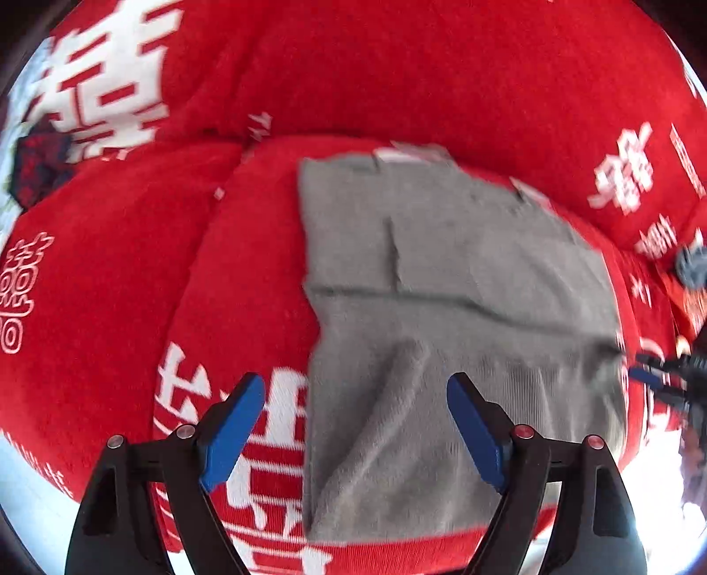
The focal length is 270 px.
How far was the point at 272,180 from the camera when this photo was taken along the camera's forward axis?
0.895 ft

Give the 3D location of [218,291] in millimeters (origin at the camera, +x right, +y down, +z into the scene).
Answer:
(-118, -8, 216)

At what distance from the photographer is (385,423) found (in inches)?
6.76

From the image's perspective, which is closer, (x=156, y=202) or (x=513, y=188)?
(x=156, y=202)

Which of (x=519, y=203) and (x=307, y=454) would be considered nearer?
(x=307, y=454)

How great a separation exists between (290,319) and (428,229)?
143mm

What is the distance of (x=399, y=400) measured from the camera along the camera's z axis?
0.177 m

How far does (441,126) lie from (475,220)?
0.443ft

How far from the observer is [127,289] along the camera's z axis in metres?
0.198

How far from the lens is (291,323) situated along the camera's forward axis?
7.97 inches

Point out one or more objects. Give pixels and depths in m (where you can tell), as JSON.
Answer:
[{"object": "grey knit garment", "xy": [442, 336], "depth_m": 0.197}, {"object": "red cloth", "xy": [111, 310]}]

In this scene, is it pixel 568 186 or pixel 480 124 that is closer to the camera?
pixel 480 124

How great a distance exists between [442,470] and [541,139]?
1.303 feet

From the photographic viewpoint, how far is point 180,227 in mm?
244

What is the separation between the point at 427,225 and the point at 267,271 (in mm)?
148

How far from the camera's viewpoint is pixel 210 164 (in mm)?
285

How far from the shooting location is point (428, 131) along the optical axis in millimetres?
293

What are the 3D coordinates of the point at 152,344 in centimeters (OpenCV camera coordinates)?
(-18.4, 3.9, 19.6)
